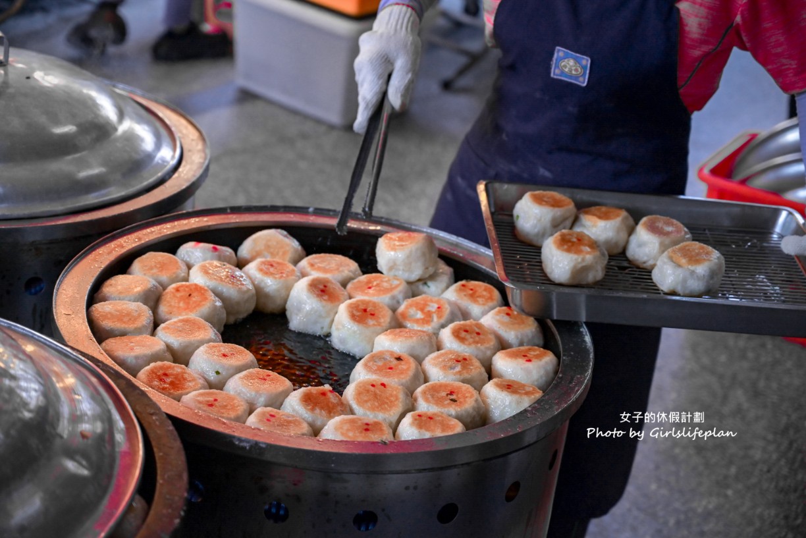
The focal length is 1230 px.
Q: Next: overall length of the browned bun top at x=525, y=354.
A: That's around 0.05 m.
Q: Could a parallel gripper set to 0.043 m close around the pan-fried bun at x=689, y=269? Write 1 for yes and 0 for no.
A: 0
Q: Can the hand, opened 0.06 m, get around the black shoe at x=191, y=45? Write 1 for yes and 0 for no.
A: 0
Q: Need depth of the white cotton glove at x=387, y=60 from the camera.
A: Somewhere near 1.36 m.
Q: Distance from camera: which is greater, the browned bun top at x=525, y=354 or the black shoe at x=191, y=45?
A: The black shoe is more distant.
